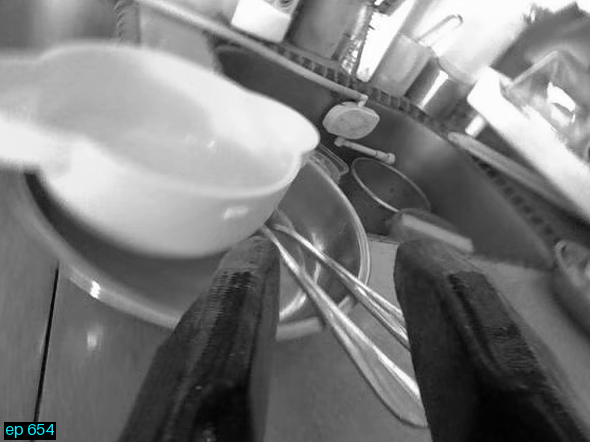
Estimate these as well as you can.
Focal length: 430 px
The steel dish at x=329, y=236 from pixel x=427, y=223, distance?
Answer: Roughly 317 millimetres in a straight line.
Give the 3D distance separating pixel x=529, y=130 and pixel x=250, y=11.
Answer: It comes to 389 millimetres.
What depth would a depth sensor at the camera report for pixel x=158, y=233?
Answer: 152 millimetres.
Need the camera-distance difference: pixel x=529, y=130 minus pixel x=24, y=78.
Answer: 404 millimetres more distance.
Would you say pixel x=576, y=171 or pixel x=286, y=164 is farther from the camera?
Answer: Pixel x=576, y=171, by depth.
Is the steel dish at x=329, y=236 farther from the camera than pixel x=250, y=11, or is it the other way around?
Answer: My answer is pixel x=250, y=11.
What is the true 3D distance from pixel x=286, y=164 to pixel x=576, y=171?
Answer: About 451 millimetres apart.
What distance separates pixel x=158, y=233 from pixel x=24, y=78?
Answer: Around 73 millimetres.
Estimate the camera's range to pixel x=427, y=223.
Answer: It's roughly 517 millimetres from the lens.
